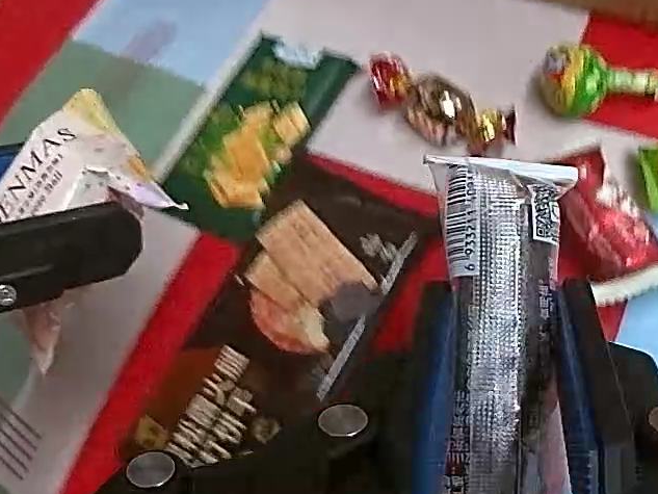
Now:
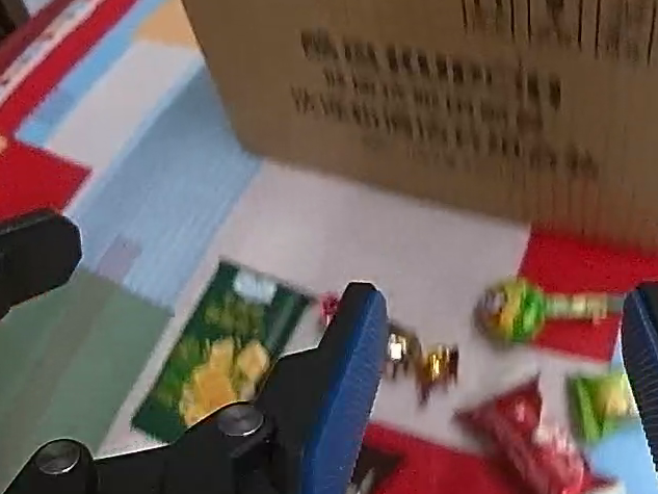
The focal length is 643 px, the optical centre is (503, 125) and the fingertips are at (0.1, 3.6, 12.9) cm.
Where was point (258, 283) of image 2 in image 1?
[301, 50]
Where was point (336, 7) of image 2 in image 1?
out of view
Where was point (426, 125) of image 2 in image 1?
out of view
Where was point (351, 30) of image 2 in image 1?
out of view
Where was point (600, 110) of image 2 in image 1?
out of view
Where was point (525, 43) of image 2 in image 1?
out of view
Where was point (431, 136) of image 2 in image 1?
out of view
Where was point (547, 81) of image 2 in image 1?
out of view
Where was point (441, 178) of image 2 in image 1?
out of view
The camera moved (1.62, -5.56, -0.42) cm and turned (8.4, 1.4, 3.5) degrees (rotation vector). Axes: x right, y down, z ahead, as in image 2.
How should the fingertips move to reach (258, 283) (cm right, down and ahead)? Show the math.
Same point in image 1: (301, 50)
Lens distortion: too large to triangulate
Depth ≈ 25.5 cm
Right of the camera ≈ -10.5 cm
Down from the camera ≈ 6.7 cm
From the fingertips = (right, down, depth) - fingertips = (-10.5, 6.7, 25.5) - (0.1, 3.6, 12.9) = (-10.6, 3.1, 12.6) cm
Between the fingers? no
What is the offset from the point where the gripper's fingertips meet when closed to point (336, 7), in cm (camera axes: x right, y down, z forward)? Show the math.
Same point in image 1: out of view, so can't triangulate
Depth ≈ 21.8 cm
Right of the camera ≈ -5.9 cm
Down from the camera ≈ -4.2 cm
From the fingertips = (right, down, depth) - fingertips = (-5.9, -4.2, 21.8) - (0.1, 3.6, 12.9) = (-6.0, -7.8, 8.9) cm
Between the fingers? no
